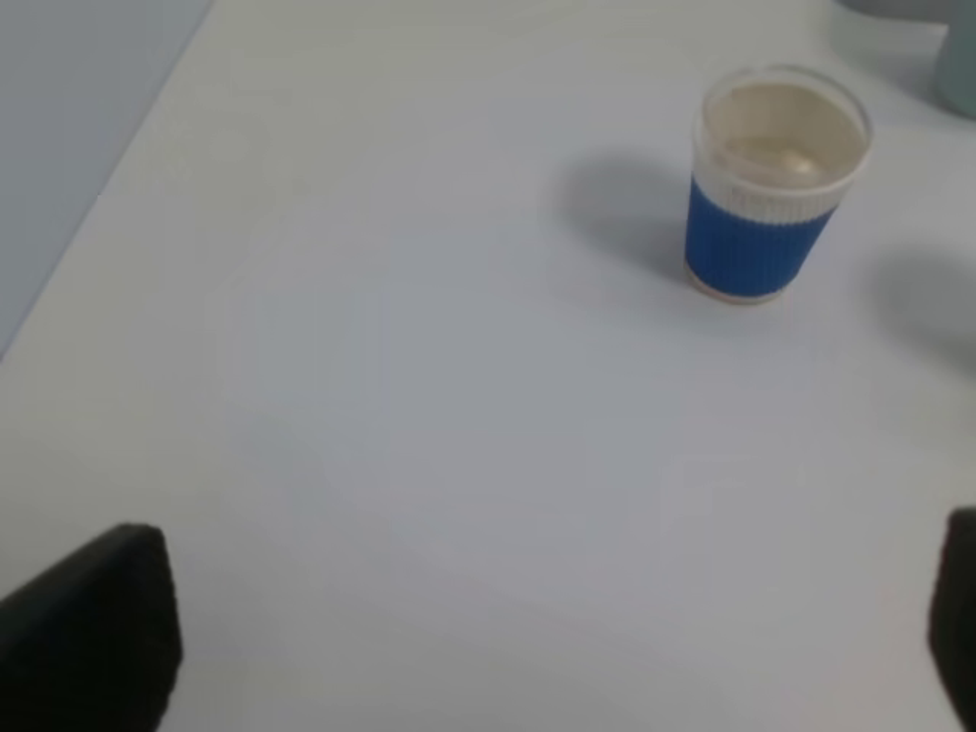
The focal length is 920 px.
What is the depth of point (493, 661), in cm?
35.1
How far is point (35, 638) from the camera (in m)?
0.093
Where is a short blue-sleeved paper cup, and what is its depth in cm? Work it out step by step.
Location: (781, 133)
Endpoints: (693, 281), (818, 75)
Span in the image = √((818 - 693)² + (281 - 75)²) = 241 px
True span ≈ 10.6 cm
Depth = focal length · true span / span in the image = 920 · 10.6 / 241 = 40.5 cm
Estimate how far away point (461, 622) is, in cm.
36.0
